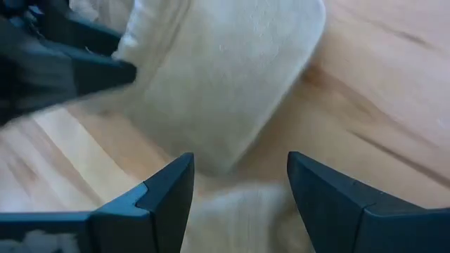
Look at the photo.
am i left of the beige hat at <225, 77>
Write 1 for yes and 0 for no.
0
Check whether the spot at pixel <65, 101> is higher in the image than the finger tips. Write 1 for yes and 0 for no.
1
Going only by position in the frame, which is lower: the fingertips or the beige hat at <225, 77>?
the fingertips
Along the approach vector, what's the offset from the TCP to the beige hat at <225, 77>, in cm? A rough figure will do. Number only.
7
